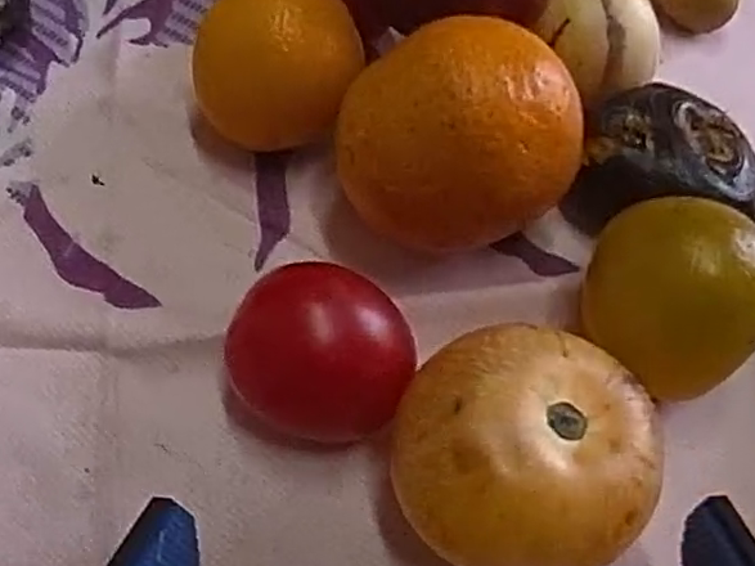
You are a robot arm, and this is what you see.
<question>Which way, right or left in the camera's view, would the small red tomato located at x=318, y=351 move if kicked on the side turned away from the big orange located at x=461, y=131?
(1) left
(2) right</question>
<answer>2</answer>
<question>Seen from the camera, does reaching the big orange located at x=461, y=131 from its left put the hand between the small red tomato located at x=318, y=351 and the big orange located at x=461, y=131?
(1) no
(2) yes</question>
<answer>2</answer>
